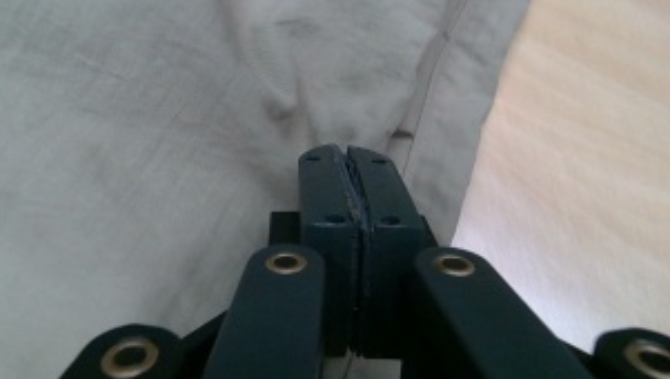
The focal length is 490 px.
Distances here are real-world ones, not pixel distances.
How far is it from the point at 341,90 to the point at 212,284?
55 millimetres

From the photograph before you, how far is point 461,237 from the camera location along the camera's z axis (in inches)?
4.55

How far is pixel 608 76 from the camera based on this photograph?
144 millimetres

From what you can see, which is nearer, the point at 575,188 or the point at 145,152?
the point at 145,152

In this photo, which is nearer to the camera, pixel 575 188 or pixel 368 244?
pixel 368 244

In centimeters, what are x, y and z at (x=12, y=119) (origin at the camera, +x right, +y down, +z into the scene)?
(-7.0, -1.5, 10.0)

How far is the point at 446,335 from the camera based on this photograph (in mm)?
62

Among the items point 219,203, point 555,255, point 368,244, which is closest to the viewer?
point 368,244

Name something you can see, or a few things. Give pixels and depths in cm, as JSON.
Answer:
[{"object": "cloth", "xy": [56, 105], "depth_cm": 10.4}]

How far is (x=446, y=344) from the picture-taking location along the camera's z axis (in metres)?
0.063

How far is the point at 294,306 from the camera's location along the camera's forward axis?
6.1 cm

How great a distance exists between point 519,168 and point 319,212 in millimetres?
71

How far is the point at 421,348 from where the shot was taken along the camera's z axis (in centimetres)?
7.2

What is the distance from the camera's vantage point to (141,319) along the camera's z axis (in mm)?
89

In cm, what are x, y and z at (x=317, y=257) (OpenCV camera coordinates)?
(-0.3, 1.0, 7.0)

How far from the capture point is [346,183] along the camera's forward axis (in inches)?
3.52

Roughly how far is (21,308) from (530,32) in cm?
14.8

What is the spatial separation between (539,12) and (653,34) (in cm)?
3.6
